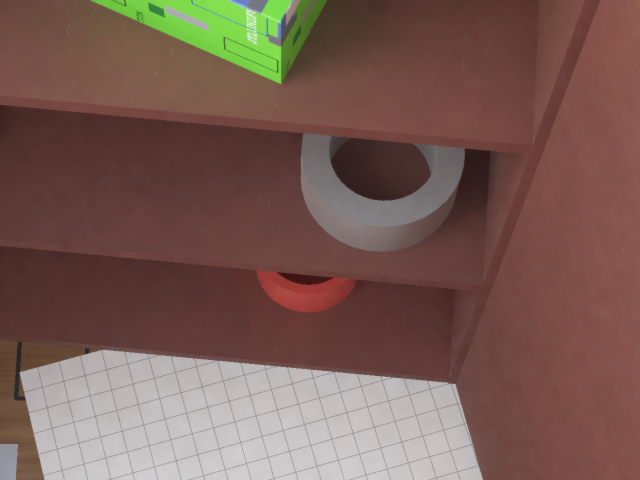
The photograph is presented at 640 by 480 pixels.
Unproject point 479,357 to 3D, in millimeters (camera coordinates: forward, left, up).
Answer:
(1186, -123, -91)

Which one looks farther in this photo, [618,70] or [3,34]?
[3,34]

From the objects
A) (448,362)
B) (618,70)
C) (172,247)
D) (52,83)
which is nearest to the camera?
(618,70)

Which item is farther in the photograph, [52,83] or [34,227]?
[34,227]

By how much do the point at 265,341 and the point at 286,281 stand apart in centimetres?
6.3

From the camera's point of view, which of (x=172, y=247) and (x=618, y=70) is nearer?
(x=618, y=70)

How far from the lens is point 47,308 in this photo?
4.341ft

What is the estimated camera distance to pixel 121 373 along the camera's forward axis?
1.316 m

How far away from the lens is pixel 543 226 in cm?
90.8

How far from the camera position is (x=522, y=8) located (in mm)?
903

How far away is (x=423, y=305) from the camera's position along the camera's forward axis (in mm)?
1332

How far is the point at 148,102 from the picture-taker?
0.875 m

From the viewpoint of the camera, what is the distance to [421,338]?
1.321m

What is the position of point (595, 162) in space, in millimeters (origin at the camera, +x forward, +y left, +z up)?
(778, -140, 39)

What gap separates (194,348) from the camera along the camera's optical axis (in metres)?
1.313

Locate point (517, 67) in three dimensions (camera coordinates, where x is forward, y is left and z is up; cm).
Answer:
(88.8, -11.4, 10.0)

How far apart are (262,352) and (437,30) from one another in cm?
48.5

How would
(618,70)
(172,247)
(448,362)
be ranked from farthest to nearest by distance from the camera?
(448,362), (172,247), (618,70)

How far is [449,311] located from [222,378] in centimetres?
20.5

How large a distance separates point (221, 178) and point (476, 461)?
0.357 m

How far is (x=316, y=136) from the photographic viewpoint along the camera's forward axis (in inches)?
42.36

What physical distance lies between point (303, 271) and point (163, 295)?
0.871 ft

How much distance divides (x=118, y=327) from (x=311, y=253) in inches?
11.28
